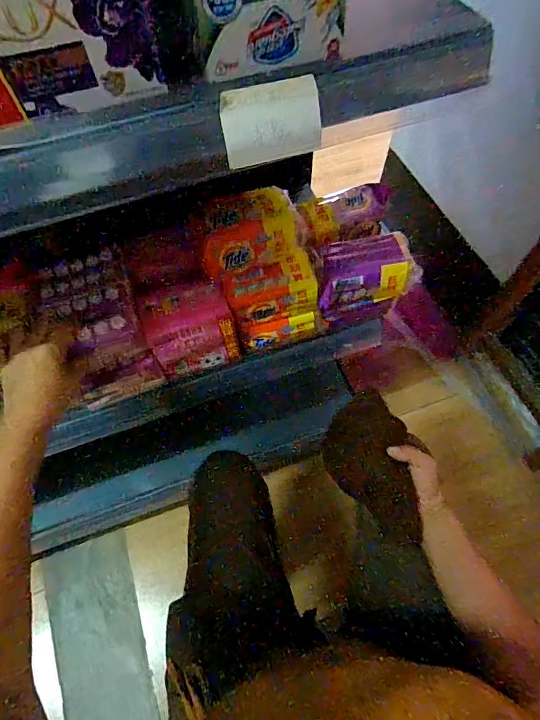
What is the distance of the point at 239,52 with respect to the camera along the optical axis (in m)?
0.260

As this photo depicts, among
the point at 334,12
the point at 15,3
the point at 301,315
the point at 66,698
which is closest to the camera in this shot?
the point at 15,3

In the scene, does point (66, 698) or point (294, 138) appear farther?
point (66, 698)

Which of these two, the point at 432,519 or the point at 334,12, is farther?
the point at 432,519

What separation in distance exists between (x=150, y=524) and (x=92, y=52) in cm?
88.2

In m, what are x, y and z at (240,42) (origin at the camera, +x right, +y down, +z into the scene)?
(-0.019, -0.202, 0.256)

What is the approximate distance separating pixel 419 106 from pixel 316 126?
80.9 cm

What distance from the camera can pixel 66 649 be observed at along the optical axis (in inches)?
31.49

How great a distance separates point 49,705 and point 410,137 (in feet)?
4.687

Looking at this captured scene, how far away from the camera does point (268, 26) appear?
0.835 feet

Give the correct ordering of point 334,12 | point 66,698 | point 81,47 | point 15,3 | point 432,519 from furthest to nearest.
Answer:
1. point 66,698
2. point 432,519
3. point 334,12
4. point 81,47
5. point 15,3

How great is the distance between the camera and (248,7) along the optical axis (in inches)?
9.58

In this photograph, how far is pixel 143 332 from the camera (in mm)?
502

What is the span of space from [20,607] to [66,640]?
26.44 inches

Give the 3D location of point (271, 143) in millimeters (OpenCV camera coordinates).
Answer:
(1, -156, 289)

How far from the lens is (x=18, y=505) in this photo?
12.78 inches

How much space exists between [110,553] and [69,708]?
0.267 metres

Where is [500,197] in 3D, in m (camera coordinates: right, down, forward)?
(0.449, -0.317, 0.784)

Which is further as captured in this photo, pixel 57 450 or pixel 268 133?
pixel 57 450

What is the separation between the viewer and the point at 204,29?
0.244 m

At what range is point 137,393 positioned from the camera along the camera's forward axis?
54.3 cm

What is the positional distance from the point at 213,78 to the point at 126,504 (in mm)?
486

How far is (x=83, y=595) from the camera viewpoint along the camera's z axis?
832 millimetres
